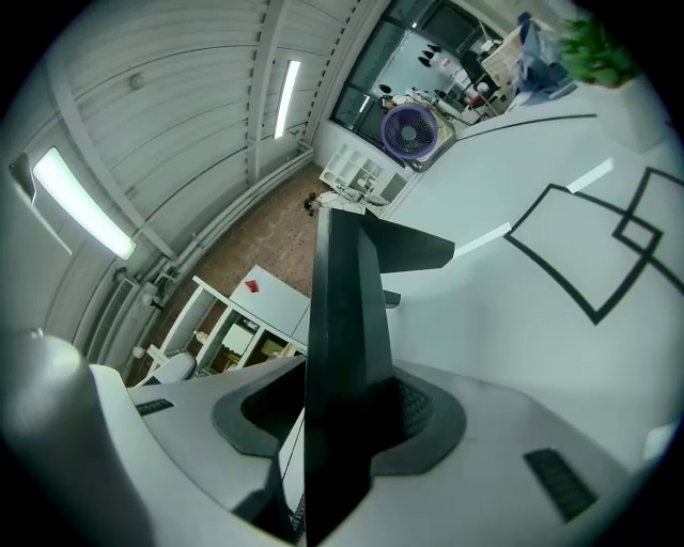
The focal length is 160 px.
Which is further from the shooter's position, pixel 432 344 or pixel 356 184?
pixel 356 184

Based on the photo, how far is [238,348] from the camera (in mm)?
1520

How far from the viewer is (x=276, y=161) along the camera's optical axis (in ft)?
9.776

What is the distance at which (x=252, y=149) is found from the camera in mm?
2004

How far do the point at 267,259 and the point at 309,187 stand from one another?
198.7cm

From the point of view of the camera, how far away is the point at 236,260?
2.392 meters

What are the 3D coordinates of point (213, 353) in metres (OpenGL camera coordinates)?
(-1.618, -0.978, -1.658)

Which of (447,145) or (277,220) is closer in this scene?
(447,145)

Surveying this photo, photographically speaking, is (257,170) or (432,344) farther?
(257,170)

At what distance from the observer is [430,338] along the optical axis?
0.122 meters

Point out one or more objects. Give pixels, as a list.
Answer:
- black phone (345, 310)

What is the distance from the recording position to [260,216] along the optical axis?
2.770 m

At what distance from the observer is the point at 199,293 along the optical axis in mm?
1507

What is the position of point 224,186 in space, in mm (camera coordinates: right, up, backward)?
(-1919, 1538, -2177)

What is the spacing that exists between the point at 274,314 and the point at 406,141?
1.933 meters

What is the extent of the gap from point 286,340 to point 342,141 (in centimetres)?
412.7

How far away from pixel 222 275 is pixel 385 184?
138.17 inches

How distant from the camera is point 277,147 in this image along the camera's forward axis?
267.1cm
